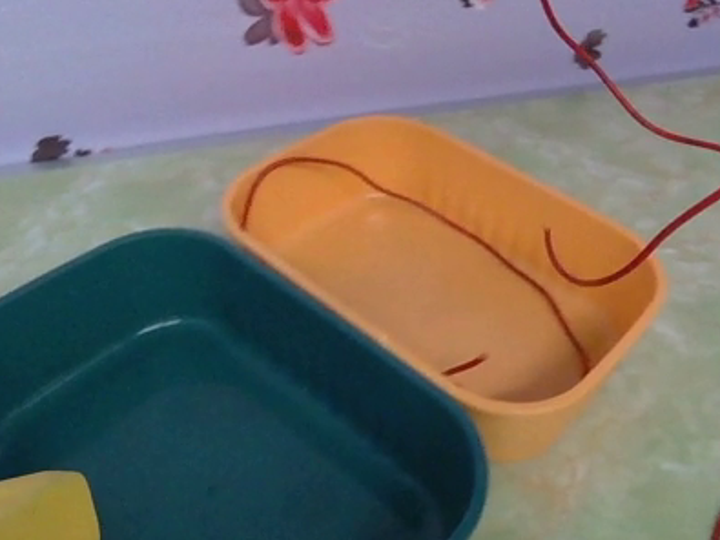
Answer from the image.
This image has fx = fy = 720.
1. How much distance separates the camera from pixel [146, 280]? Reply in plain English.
I'd say 412 mm.
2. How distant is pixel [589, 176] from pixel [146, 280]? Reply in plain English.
Approximately 343 mm.
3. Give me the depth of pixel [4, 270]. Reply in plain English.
It's about 477 mm away.
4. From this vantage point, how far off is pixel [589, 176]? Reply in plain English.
Estimated at 556 mm.
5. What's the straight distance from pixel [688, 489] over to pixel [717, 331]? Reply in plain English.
I'd say 123 mm.
